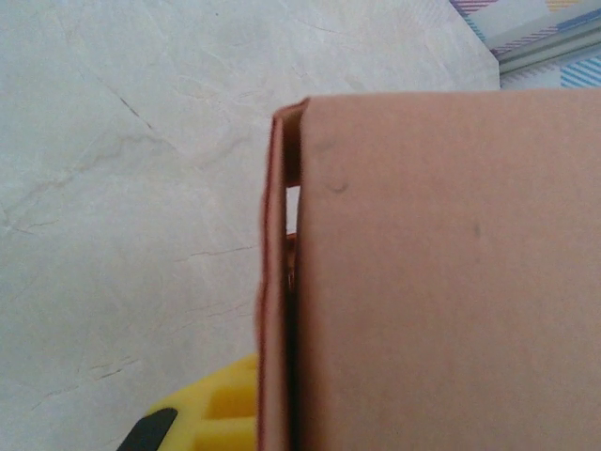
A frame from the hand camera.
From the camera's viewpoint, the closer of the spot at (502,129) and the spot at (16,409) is the spot at (502,129).
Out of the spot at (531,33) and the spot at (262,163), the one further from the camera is the spot at (531,33).
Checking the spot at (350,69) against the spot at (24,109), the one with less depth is the spot at (24,109).
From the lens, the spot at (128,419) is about 157 mm away.
